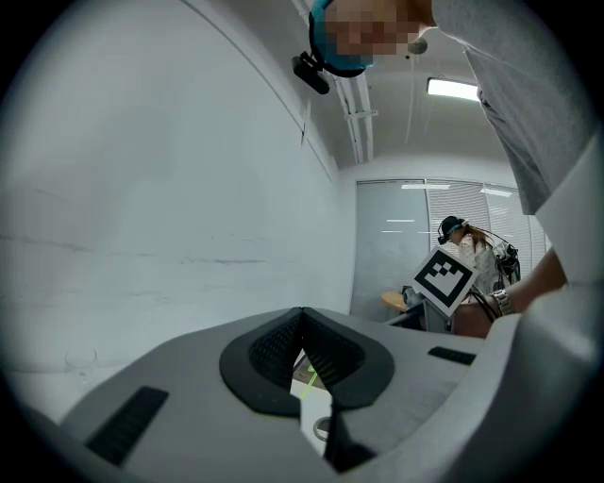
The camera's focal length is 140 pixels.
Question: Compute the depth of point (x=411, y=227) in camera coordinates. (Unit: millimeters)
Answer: It's about 1607 millimeters away.

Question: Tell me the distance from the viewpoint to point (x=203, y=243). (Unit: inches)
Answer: Close to 17.0 inches.

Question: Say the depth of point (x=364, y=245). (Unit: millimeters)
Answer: I'd estimate 1841 millimeters.

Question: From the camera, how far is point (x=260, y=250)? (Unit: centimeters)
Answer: Depth: 70.9 centimeters.

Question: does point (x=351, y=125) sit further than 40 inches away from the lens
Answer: Yep.

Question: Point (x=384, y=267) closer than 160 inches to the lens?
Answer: Yep.

